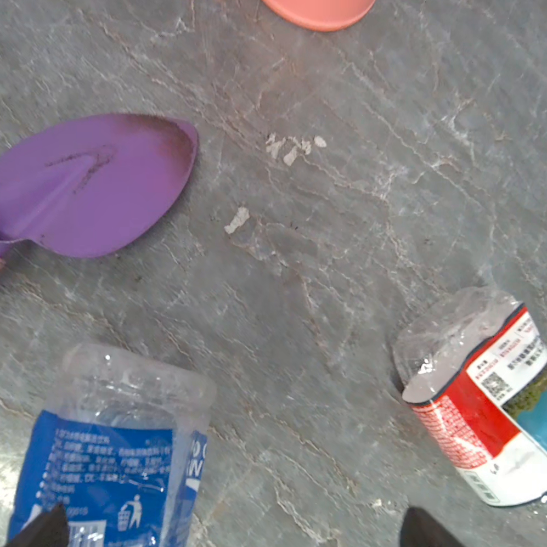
Treating the picture as a map oriented with north at the top, which is further south: the crumpled blue-label bottle at [112, 472] or the trowel at [83, 187]?
Answer: the crumpled blue-label bottle
Which way should the camera pan to push the trowel at [83, 187] out of the frame as quickly as possible: left or right?
Answer: right
If your eyes travel down the frame, which of the crumpled blue-label bottle at [112, 472] or the trowel at [83, 187] is the final one they meet?
Answer: the crumpled blue-label bottle
